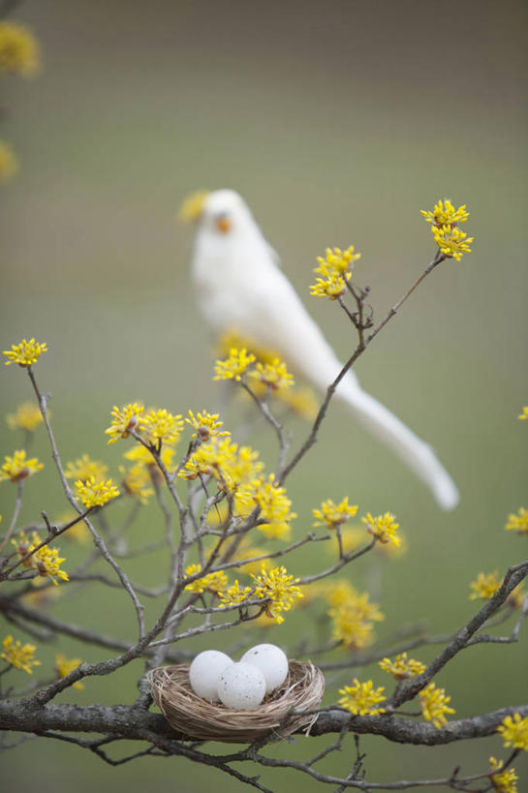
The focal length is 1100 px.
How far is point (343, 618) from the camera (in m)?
0.54
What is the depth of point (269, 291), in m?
0.63
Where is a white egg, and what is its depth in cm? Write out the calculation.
Position in the image: (207, 673)
Endpoints: (201, 696), (215, 650)
Apparent span = √((215 − 201)² + (696 − 650)²) = 48 px
Physical span ≈ 2.1 cm
Distance from the camera = focal length × physical span ÷ apparent span = 1100 × 2.1 ÷ 48 = 48.1 cm
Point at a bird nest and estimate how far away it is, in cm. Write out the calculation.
Position in the image: (238, 721)
Endpoints: (157, 704), (318, 706)
Apparent span = √((318 − 157)² + (706 − 704)²) = 161 px
Physical span ≈ 6.5 cm
Distance from the camera = focal length × physical span ÷ apparent span = 1100 × 6.5 ÷ 161 = 44.4 cm
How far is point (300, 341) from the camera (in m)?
0.62
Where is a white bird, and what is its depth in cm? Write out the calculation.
Position in the image: (286, 323)
Endpoints: (184, 210), (451, 506)
Apparent span = √((451 − 184)² + (506 − 210)²) = 399 px
Physical span ≈ 23.0 cm
Distance from the camera = focal length × physical span ÷ apparent span = 1100 × 23.0 ÷ 399 = 63.4 cm
